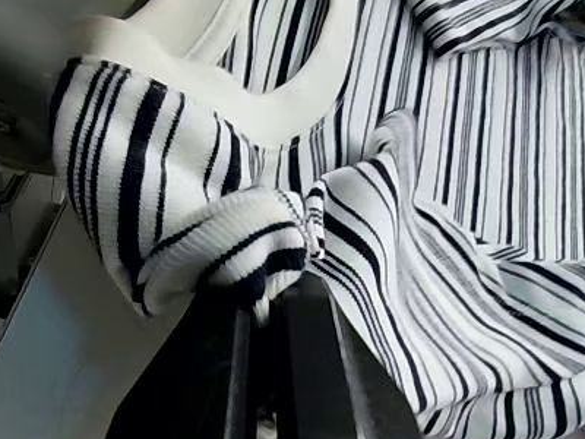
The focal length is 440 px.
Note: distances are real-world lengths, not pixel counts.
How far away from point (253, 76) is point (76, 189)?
10.5 cm

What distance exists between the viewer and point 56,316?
0.403 ft

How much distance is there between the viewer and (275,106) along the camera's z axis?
0.16 metres

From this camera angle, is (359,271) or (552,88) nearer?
(359,271)

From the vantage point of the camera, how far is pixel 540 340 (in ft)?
0.56

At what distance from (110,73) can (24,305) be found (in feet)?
0.26

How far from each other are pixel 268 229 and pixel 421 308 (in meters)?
0.10

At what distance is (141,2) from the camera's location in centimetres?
12.7

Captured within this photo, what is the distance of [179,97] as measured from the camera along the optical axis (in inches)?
3.19

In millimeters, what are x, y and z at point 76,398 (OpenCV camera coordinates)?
(-60, 50, 118)

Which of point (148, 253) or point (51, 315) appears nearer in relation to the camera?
point (148, 253)

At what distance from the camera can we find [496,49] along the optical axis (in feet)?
0.78

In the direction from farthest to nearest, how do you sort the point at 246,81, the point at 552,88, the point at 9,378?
the point at 552,88 > the point at 246,81 > the point at 9,378

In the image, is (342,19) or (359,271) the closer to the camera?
(359,271)

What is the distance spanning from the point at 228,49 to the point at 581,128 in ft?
0.65

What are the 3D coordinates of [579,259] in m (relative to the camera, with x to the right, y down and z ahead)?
(0.131, 0.019, 0.209)

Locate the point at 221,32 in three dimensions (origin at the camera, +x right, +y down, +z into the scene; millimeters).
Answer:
(-24, -62, 152)

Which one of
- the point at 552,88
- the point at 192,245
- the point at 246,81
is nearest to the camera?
the point at 192,245

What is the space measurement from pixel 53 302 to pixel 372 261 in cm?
9.5

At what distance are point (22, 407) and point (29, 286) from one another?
3.3cm

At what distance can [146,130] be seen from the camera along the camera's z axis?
0.248 ft

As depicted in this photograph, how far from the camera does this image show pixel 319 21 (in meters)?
0.18

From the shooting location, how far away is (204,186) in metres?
0.08
